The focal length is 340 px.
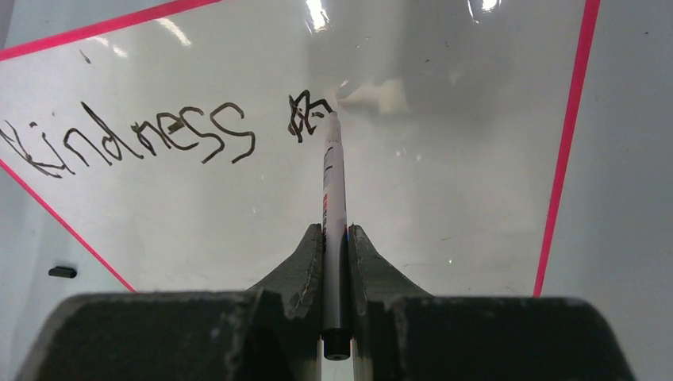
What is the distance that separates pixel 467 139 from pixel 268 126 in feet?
0.406

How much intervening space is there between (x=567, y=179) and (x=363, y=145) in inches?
9.30

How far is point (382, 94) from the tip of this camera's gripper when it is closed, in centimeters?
8.9

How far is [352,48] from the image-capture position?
0.181 metres

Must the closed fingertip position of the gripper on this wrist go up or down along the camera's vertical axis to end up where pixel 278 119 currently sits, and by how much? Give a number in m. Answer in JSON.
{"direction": "up", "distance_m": 0.063}

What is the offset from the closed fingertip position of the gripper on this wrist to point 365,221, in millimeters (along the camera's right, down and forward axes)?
(20, 6, 109)

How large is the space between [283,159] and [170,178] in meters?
0.095

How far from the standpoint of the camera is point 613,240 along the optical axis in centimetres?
31.2

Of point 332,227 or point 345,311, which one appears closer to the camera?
point 345,311

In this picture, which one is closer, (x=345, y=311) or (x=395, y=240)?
(x=345, y=311)

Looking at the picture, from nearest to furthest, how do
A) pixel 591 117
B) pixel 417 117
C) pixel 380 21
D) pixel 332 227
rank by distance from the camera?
pixel 332 227
pixel 380 21
pixel 417 117
pixel 591 117

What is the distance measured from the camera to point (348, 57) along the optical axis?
184mm

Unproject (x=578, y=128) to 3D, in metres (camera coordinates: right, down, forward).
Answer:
(0.236, -0.062, 0.333)

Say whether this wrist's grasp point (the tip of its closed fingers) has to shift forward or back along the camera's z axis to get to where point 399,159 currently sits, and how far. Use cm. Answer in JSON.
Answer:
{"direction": "forward", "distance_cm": 7.1}

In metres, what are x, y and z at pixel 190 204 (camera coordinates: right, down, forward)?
(-0.119, 0.010, 0.274)

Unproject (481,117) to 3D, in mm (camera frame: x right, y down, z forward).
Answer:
(82, -43, 195)

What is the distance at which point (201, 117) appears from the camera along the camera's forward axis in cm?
22.1

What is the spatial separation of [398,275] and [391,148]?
13.7 centimetres

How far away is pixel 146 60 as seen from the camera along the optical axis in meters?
0.201

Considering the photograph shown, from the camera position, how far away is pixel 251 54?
0.624 ft

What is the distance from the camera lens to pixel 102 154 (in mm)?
252

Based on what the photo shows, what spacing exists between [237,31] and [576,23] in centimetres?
16.9

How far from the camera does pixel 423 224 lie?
253mm

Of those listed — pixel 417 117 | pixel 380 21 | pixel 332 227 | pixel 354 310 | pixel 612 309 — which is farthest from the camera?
pixel 612 309

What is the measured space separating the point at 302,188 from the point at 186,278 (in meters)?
0.184

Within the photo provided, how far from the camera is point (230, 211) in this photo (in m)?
0.272
